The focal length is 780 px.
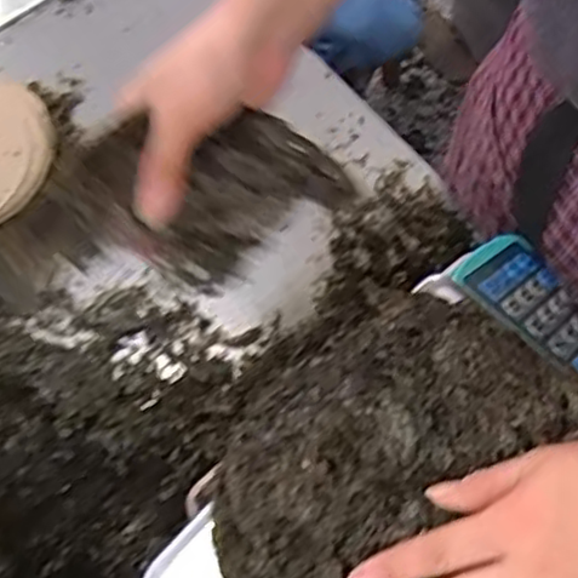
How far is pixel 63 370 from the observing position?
636mm

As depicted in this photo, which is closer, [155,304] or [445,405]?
[445,405]

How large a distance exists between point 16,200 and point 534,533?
20.07 inches

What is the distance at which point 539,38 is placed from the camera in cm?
31.9

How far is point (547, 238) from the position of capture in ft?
1.474

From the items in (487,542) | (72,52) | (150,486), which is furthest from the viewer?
(72,52)

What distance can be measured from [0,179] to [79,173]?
30.2cm

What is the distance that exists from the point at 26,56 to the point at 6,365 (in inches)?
12.41

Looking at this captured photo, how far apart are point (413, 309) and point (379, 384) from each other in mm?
45

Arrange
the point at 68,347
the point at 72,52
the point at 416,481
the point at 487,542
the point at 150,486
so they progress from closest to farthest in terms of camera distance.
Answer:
1. the point at 487,542
2. the point at 416,481
3. the point at 150,486
4. the point at 68,347
5. the point at 72,52

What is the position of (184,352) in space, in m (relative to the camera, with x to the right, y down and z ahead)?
(-0.082, 0.049, 0.645)

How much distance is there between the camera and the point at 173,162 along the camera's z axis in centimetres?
42.5

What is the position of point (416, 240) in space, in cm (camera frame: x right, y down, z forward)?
(10.6, -4.0, 64.3)

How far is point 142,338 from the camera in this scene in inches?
25.68

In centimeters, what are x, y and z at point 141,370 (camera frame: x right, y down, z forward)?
(-11.5, 6.2, 64.0)

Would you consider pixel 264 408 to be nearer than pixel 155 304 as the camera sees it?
Yes

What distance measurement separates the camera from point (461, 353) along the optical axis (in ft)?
1.357

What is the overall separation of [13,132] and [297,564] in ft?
1.597

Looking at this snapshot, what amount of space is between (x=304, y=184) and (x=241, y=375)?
0.242 meters

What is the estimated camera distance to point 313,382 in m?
0.433

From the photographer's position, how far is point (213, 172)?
435 mm

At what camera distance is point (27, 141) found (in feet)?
2.304

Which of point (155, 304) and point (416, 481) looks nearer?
point (416, 481)
